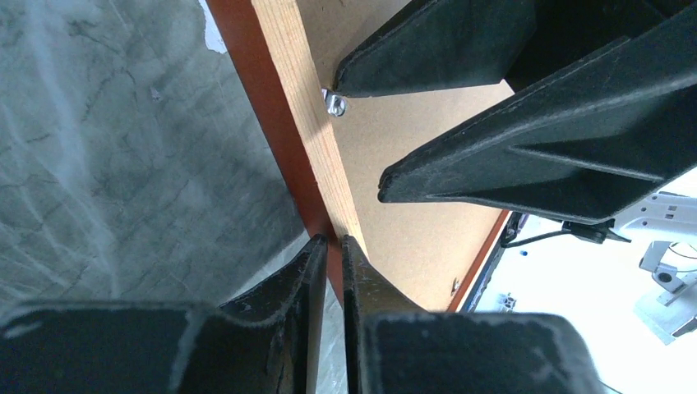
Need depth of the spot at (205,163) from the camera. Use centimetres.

10.7cm

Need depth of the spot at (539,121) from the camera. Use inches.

3.2in

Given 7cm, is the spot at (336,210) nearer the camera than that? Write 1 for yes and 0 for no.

0

